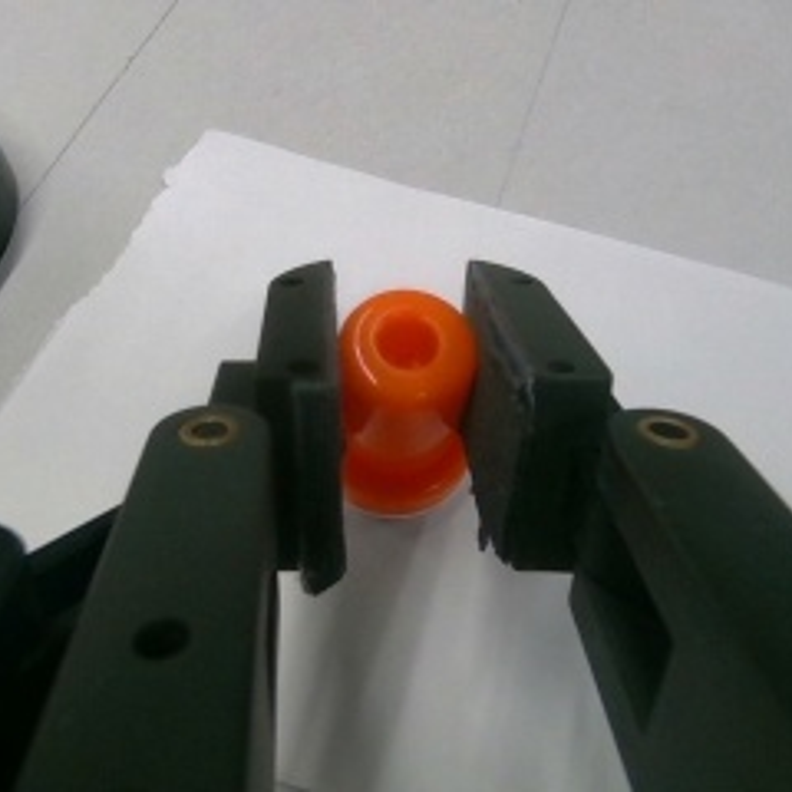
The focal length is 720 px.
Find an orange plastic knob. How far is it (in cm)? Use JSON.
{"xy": [404, 334], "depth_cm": 10.4}
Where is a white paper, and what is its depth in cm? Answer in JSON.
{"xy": [433, 697], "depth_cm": 10.0}
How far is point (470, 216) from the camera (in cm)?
14.2
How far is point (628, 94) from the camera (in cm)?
15.8
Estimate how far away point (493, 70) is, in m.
0.162
